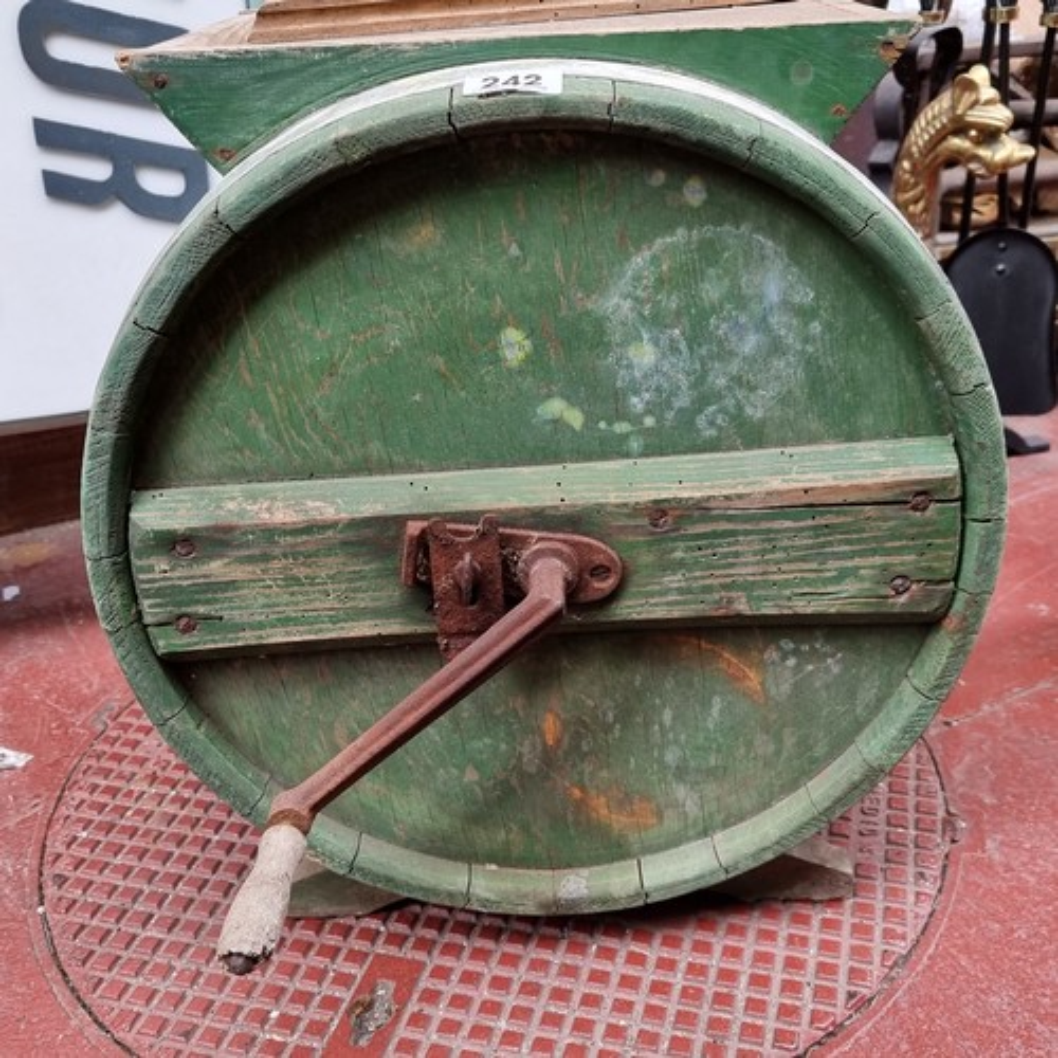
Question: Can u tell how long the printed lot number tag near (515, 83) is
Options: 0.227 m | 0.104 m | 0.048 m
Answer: 0.048 m

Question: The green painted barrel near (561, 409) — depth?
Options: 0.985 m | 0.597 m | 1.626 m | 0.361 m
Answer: 0.985 m

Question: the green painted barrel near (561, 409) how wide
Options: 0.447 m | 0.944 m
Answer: 0.447 m

